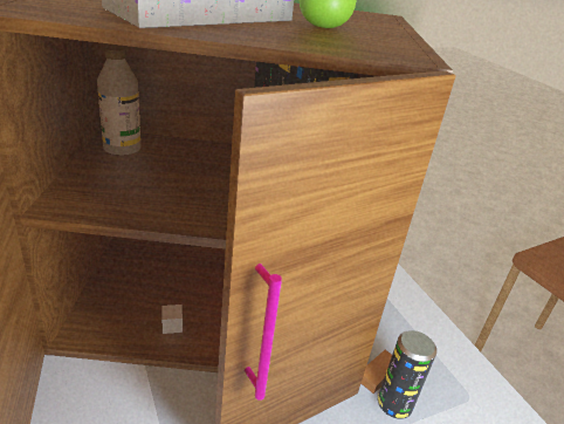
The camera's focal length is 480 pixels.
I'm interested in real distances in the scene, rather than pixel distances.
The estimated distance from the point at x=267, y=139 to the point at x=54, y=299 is 0.507 metres.
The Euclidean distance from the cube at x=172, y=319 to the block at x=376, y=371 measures 0.328 metres.
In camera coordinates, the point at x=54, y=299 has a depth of 0.716 metres.
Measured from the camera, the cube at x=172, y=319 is 0.753 metres away.
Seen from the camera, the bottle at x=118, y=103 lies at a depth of 0.708 metres.
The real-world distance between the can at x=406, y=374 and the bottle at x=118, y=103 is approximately 0.563 metres.
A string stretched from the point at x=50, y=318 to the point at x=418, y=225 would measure 2.042 metres.
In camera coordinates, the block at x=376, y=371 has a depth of 0.743 metres.
